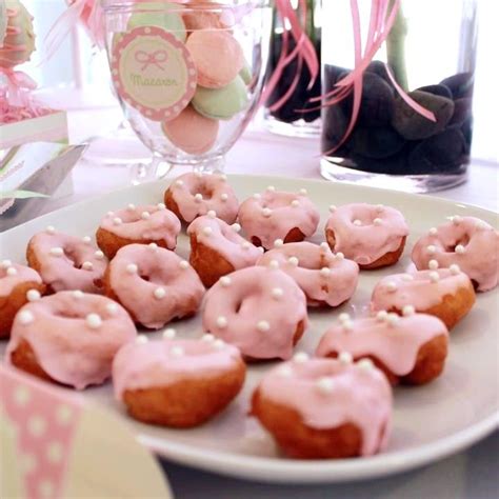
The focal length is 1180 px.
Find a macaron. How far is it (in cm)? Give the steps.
Position in the image: (215, 57)
Edges: (202, 31), (227, 83)
Size in pixels = sqrt((227 - 202)**2 + (83 - 31)**2) = 58 px
Real size ~ 4.3 cm
Depth = focal length * real size / size in pixels = 1180 * 4.3 / 58 = 87.5 cm
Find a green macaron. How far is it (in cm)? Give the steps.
Position in the image: (221, 100)
Edges: (194, 106), (246, 94)
Size in pixels = sqrt((246 - 194)**2 + (106 - 94)**2) = 53 px
Real size ~ 4.1 cm
Depth = focal length * real size / size in pixels = 1180 * 4.1 / 53 = 91.3 cm
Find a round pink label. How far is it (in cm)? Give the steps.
Position in the image: (153, 73)
Edges: (130, 32), (177, 115)
Size in pixels = sqrt((177 - 130)**2 + (115 - 32)**2) = 95 px
Real size ~ 7.0 cm
Depth = focal length * real size / size in pixels = 1180 * 7.0 / 95 = 86.9 cm
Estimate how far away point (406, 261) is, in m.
0.765
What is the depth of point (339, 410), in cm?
55.2
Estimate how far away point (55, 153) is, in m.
0.875
